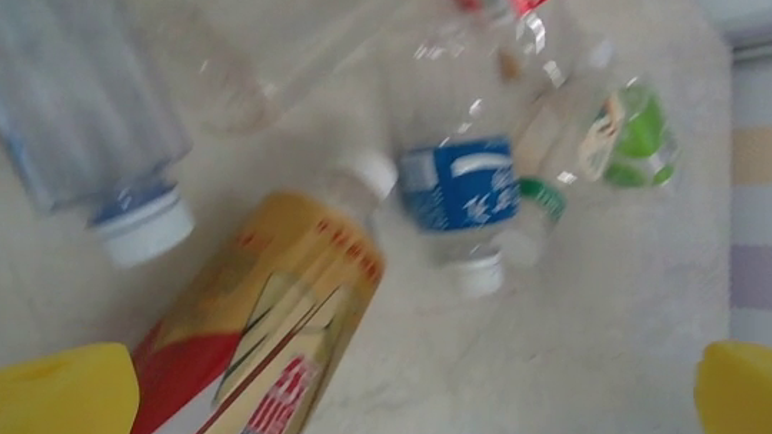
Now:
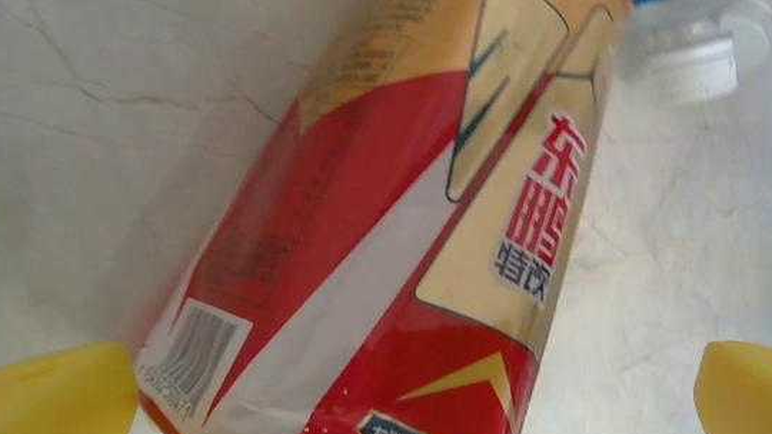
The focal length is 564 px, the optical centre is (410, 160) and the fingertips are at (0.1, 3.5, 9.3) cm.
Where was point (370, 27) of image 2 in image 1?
[203, 291]
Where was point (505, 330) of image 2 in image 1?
out of view
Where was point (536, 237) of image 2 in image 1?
[268, 424]
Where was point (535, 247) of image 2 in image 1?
[266, 430]
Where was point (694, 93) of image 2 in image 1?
[472, 291]
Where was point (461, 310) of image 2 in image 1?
out of view
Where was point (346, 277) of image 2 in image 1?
out of view
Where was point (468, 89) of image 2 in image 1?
[240, 341]
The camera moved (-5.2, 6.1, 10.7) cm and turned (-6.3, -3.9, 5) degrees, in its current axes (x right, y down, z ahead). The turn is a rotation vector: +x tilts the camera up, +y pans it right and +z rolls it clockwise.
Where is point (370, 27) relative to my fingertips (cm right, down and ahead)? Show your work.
Same point in image 1: (203, 291)
Lens distortion: small
Without the rotation = (203, 291) rotated by (6.3, 3.9, -5) degrees = (258, 240)
Shift in y = 240 − 27 = 213 px
Pixels from centre = 240 − 160 = 80 px
Depth = (focal length × move down − pixels from centre × move ahead) ÷ shift = (564 × 6.1 − 80 × 10.7) ÷ 213 = (3440.4 − 856) ÷ 213 = 2584.4 ÷ 213 = 12.1 cm
Right of the camera = (x − centre x) × depth ÷ focal length = (370 − 410) × 12.1 ÷ 564 = -0.9 cm
Down from the camera = (y − centre y) × depth ÷ focal length = (27 − 160) × 12.1 ÷ 564 = -2.9 cm
Offset = (right, down, depth) − fingertips = (-0.9, -2.9, 12.1) − (0.1, 3.5, 9.3) = (-1.0, -6.4, 2.8) cm
Would the fingertips close on that exact spot? no
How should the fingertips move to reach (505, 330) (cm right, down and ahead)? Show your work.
Same point in image 1: out of view, so can't triangulate
Depth ≈ 9.6 cm
Right of the camera = (x − centre x) × depth ÷ focal length = (505 − 410) × 9.6 ÷ 564 = 1.6 cm
Down from the camera = (y − centre y) × depth ÷ focal length = (330 − 160) × 9.6 ÷ 564 = 2.9 cm
Offset = (right, down, depth) − fingertips = (1.6, 2.9, 9.6) − (0.1, 3.5, 9.3) = (1.5, -0.6, 0.3) cm
Would the fingertips close on that exact spot? maybe
